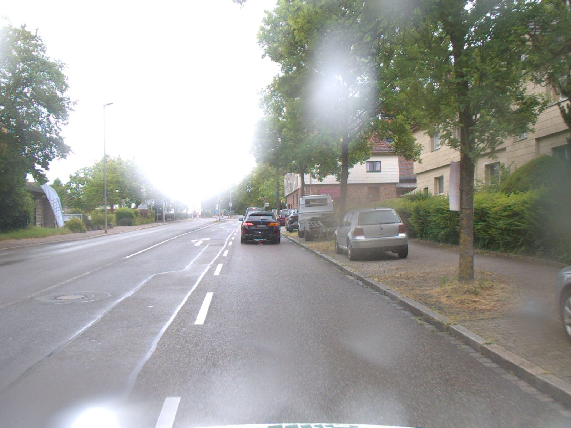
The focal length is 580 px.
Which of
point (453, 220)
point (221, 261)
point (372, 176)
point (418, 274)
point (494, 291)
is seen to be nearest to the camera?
point (494, 291)

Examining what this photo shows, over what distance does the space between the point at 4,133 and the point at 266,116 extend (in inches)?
615

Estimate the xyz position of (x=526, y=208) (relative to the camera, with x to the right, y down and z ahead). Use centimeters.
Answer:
(587, -13, 1404)

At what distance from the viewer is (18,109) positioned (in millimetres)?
34663

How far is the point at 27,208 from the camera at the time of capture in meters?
40.9

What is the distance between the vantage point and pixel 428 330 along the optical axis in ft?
24.7

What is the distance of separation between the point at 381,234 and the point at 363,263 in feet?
3.53

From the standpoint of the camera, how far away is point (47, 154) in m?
36.1

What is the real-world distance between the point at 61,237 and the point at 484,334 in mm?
37738

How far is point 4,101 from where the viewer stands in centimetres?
3284

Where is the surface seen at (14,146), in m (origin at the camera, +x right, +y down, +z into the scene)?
(-16.35, -3.86, 34.65)

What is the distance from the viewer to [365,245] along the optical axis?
53.5 feet

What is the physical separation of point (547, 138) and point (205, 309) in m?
18.7

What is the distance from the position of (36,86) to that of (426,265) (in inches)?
1132

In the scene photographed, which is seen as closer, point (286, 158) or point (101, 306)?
point (101, 306)

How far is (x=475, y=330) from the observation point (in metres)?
7.09

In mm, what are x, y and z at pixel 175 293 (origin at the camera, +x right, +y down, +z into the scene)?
(-2054, 1411, 10779)

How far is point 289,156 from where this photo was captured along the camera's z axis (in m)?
32.9

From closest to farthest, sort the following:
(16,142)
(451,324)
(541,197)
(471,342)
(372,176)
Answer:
(471,342), (451,324), (541,197), (16,142), (372,176)

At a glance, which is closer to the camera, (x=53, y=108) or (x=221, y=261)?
(x=221, y=261)

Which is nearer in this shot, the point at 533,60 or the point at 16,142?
the point at 533,60

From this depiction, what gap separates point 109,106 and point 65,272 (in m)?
35.3

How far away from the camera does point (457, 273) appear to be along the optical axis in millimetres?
12526
